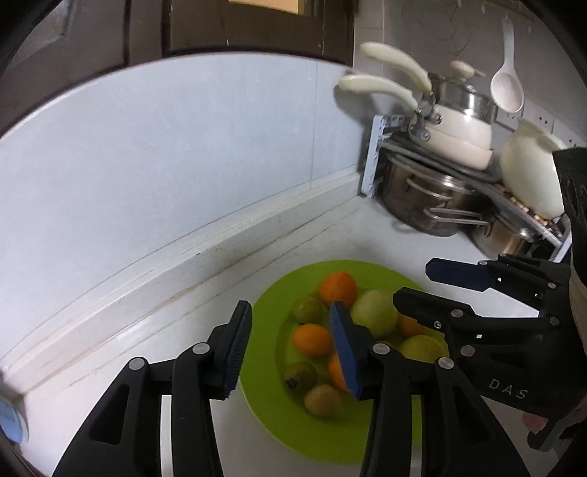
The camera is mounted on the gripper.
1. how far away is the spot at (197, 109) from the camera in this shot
0.165 meters from the camera.
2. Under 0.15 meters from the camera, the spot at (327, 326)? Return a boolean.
false
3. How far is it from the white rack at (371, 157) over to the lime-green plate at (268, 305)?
roughly 0.303 meters
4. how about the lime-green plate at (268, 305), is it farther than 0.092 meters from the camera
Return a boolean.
true
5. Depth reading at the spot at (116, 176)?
It's 0.143 meters away.
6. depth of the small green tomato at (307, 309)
Maybe 0.209 meters.
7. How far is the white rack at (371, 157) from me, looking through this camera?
I'd say 0.355 meters.
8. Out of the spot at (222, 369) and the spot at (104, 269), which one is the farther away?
Farther: the spot at (104, 269)
